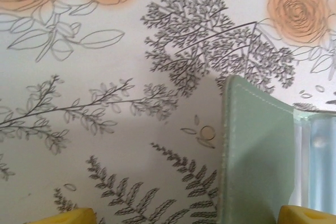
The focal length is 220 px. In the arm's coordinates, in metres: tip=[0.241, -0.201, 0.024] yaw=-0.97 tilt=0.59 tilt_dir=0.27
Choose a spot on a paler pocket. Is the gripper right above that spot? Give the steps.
Paler pocket: pixel (333, 164)
Going straight down, the gripper lands at: (181, 210)
Gap right in the image ≈ 0.084 m
Gap up in the image ≈ 0.020 m
Image right, in the arm's axes = (cos(yaw), sin(yaw)) = (cos(-0.97), sin(-0.97)) = (0.565, -0.825)
Image up, in the arm's axes = (-sin(yaw), cos(yaw)) = (0.825, 0.565)
Move = gap right × image right + gap up × image up = 0.084 × (0.565, -0.825) + 0.020 × (0.825, 0.565) = (0.064, -0.058) m
Goal = tip + move = (0.241, -0.201) + (0.064, -0.058) = (0.305, -0.259) m
Distance to move = √(0.064² + (-0.058)²) = 0.086 m
Lined up (within 0.02 m)? 0.086 ≥ 0.02, so no
